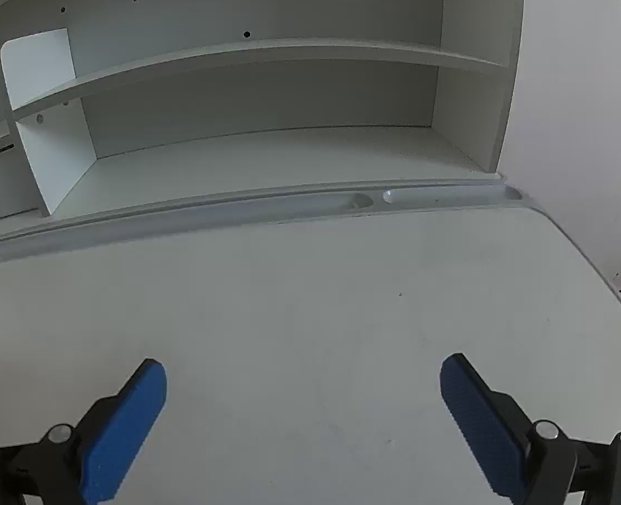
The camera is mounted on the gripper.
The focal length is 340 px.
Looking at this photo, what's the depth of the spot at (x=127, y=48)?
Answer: 29.8 cm
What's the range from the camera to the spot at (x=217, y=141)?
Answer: 41.1 cm
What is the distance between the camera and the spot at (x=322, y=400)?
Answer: 17.0 cm
